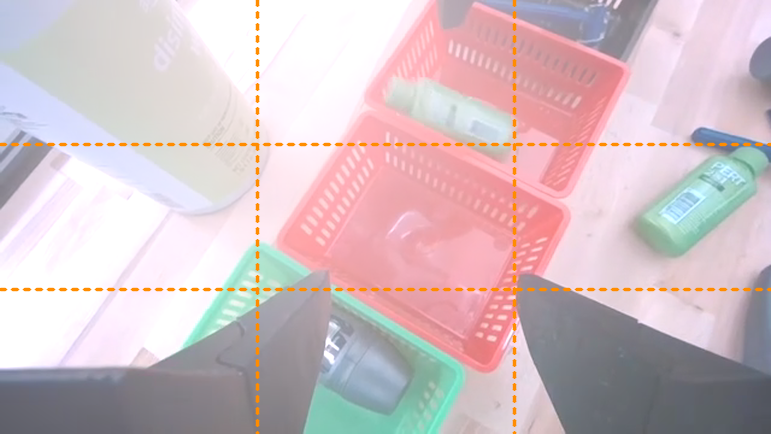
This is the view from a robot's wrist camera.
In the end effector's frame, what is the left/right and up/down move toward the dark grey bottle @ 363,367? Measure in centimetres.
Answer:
2.6 left, then 10.8 down
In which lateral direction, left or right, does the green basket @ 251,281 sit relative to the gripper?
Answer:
left
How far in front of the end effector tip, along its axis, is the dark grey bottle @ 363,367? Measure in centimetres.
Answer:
9.4
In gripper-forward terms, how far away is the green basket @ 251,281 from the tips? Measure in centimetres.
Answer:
12.6
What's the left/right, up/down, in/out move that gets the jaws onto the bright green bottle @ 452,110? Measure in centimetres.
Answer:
3.6 right, then 3.3 up, then 20.5 forward
